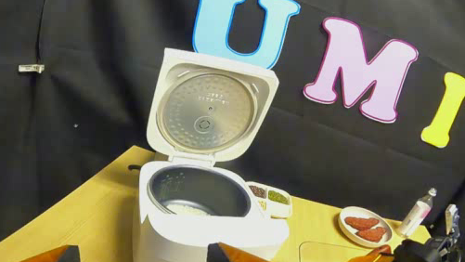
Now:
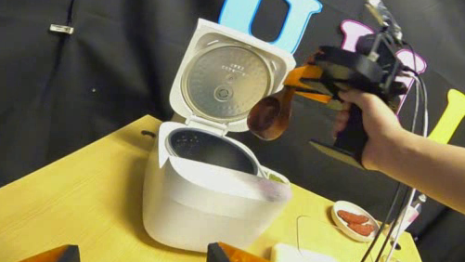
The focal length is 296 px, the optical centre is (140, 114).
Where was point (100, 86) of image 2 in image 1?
[82, 121]
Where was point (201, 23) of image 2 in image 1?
[169, 54]
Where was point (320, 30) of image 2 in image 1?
[302, 31]
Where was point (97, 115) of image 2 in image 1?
[84, 151]
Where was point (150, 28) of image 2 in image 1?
[123, 54]
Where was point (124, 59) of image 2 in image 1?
[101, 90]
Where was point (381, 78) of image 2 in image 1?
moved
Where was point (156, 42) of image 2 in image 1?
[131, 68]
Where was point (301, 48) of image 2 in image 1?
[284, 54]
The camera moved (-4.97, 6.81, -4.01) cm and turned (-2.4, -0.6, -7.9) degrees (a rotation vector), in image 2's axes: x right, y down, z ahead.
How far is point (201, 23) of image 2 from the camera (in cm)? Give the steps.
Same point in image 1: (169, 54)
Lens distortion: too large to triangulate
Depth ≈ 56.6 cm
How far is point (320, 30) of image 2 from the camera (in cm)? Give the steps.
Same point in image 1: (302, 31)
Lens distortion: too large to triangulate
Depth ≈ 81.1 cm
